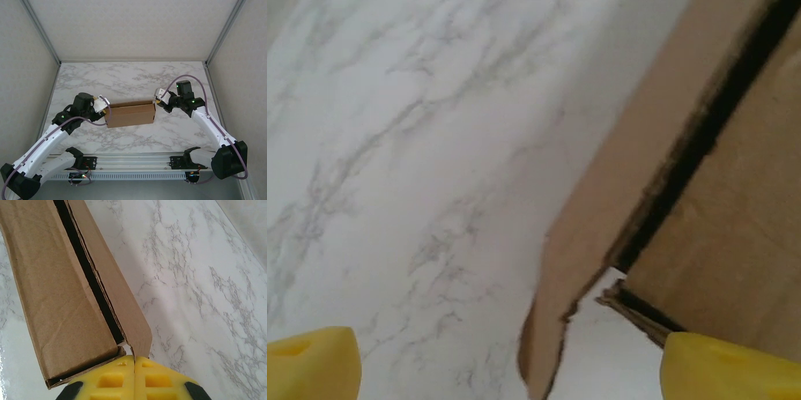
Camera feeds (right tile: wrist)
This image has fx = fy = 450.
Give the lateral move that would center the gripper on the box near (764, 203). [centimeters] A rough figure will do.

6 centimeters to the right.

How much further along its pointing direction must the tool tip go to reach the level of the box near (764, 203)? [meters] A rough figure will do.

About 0.03 meters, forward only.

